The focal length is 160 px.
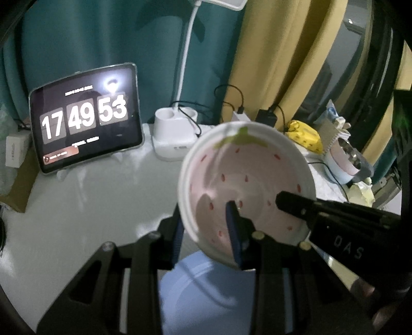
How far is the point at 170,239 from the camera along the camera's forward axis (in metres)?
0.07

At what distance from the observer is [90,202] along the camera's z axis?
0.684ft

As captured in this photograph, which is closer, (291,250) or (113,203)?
(291,250)

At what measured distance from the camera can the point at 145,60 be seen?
24.5 cm

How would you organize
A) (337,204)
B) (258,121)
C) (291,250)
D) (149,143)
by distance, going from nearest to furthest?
(291,250) → (337,204) → (149,143) → (258,121)

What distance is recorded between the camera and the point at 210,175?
0.15m

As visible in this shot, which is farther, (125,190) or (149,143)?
(149,143)

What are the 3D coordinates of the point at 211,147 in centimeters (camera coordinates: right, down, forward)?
(0.6, -1.6, 13.6)

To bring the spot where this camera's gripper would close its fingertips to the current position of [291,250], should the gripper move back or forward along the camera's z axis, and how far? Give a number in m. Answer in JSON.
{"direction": "back", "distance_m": 0.065}

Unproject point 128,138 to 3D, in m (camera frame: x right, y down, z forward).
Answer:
(-0.151, -0.055, 0.285)

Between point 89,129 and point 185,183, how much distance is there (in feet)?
0.83

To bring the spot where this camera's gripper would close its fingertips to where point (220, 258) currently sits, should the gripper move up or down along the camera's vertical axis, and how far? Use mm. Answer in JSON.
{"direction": "down", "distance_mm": 26}

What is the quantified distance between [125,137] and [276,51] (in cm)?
35.6

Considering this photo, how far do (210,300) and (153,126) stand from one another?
1.217ft

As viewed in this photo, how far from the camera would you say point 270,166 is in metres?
0.15

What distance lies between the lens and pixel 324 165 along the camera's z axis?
1.214ft

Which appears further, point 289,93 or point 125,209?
point 289,93

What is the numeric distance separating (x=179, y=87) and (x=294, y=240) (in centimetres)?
30.2

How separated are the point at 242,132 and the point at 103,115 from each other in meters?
0.26

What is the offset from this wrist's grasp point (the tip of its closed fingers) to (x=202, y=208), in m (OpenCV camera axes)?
(-0.002, 0.003, 0.008)

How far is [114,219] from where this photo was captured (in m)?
0.20

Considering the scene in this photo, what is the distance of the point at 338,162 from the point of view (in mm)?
309

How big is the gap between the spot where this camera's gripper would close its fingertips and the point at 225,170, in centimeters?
4.7

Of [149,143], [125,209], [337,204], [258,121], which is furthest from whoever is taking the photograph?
[258,121]

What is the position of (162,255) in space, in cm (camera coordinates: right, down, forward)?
(-2.1, 4.5, 6.9)

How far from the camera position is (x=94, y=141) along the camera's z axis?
24.6 cm

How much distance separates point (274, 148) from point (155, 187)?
0.656 feet
